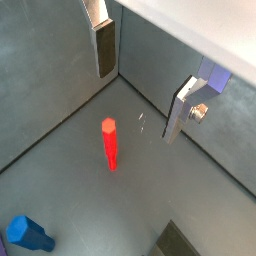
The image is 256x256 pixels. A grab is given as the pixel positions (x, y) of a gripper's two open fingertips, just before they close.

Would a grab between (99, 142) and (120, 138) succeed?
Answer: Yes

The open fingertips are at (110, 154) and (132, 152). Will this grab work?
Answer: No

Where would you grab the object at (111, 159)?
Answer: [[97, 142], [122, 138]]

